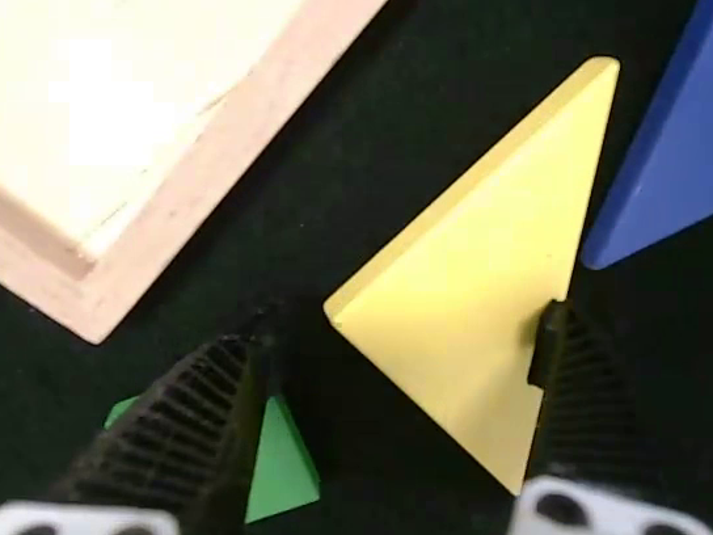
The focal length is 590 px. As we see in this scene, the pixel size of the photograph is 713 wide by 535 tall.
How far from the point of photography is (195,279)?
11.9 centimetres

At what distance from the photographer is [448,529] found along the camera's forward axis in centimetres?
15.0

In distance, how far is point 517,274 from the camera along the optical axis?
4.84 inches

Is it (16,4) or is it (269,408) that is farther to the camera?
(269,408)

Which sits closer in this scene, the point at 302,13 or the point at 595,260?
the point at 302,13

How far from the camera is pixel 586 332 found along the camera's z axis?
0.112 m

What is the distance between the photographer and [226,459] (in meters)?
0.092

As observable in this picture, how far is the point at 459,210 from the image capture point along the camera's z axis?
4.57 inches

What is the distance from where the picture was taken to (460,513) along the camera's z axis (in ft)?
0.489

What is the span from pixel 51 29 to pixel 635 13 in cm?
10.3

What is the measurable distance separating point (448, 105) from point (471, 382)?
0.059 metres

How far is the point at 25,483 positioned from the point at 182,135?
8.8 cm

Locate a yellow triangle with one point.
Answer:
[481, 289]

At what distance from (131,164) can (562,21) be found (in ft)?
0.271

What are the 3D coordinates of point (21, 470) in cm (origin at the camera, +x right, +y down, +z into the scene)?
(-7.4, 4.5, 13.2)

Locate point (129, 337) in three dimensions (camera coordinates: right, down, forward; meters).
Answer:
(-0.047, 0.015, 0.123)

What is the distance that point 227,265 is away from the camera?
4.66 inches

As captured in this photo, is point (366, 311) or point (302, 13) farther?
point (366, 311)
